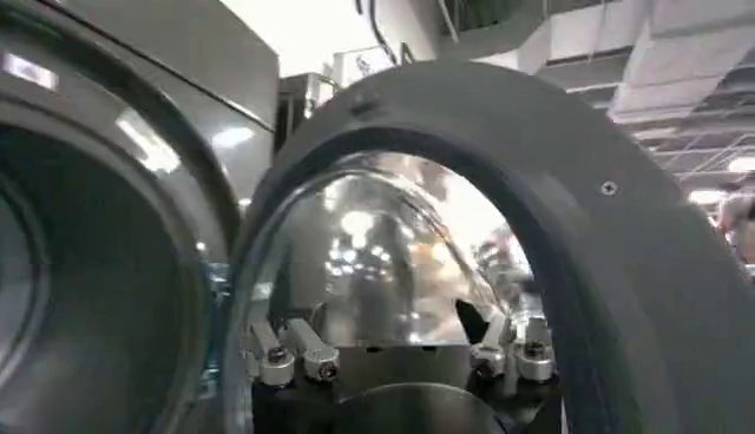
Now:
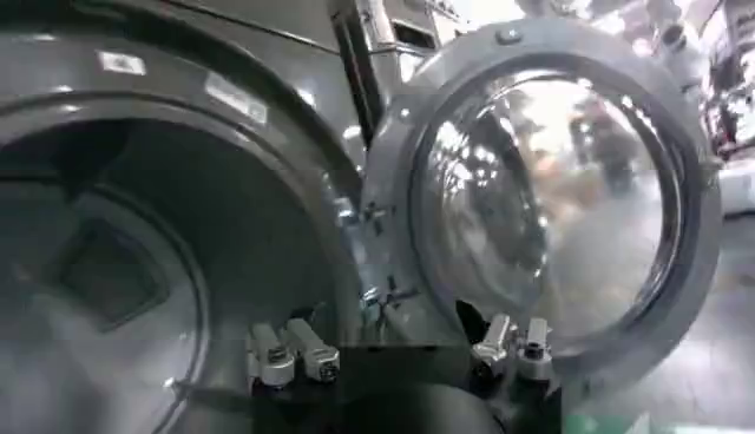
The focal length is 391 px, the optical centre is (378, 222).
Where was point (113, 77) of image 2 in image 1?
[15, 82]
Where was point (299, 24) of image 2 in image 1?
[241, 94]
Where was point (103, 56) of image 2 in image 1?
[13, 60]
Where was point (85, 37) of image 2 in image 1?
[2, 37]
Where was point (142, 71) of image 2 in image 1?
[53, 87]
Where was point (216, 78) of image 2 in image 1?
[133, 117]
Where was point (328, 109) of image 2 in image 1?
[236, 174]
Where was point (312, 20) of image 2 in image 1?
[255, 94]
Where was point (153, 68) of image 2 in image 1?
[68, 88]
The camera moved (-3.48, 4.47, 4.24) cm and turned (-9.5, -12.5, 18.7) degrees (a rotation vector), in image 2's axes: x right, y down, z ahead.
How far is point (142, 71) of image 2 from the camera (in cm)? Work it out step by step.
Match in image 1: (53, 87)
Lens distortion: small
With the camera's turn undone = (53, 87) rotated by (9.5, 12.5, -18.7) degrees = (134, 128)
Disparity in y = 128 - 71 = 57 px
Pixels from centre = 128 - 222 = -94 px
Depth = (focal length * move down - pixels from centre * move ahead) / disparity = (391 * 4.47 - (-94) * 4.24) / 57 = (1747.77 - (-398.56)) / 57 = 2146.33 / 57 = 37.7 cm
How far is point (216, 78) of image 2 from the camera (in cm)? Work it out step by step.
Match in image 1: (133, 117)
Lens distortion: small
With the camera's turn undone = (133, 117) rotated by (9.5, 12.5, -18.7) degrees = (203, 128)
Disparity in y = 128 - 78 = 50 px
Pixels from centre = 128 - 222 = -94 px
Depth = (focal length * move down - pixels from centre * move ahead) / disparity = (391 * 4.47 - (-94) * 4.24) / 50 = (1747.77 - (-398.56)) / 50 = 2146.33 / 50 = 42.9 cm
